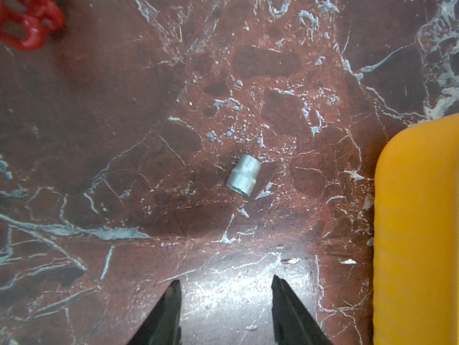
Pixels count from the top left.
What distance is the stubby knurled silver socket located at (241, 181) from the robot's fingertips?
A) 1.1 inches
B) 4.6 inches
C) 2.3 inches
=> C
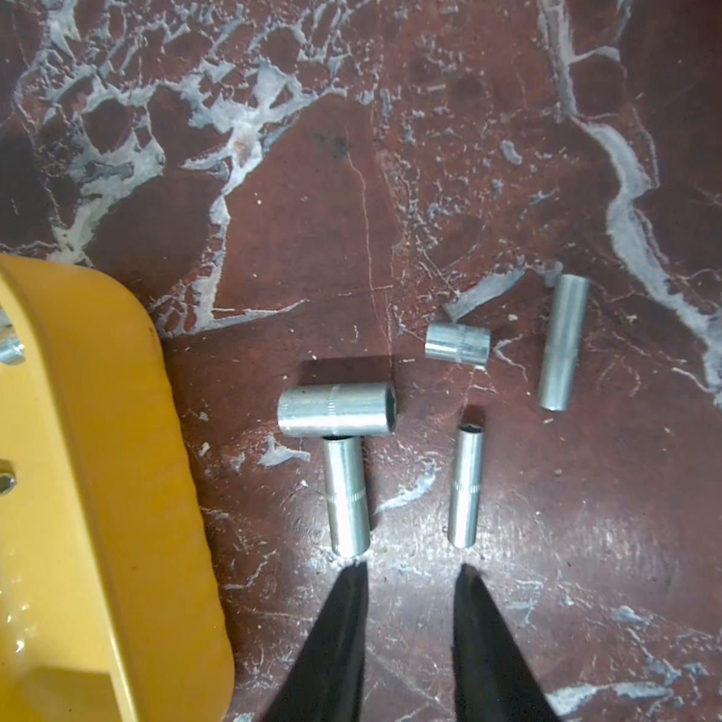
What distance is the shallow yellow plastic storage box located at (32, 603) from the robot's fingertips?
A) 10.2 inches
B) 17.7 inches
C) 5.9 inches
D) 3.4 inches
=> A
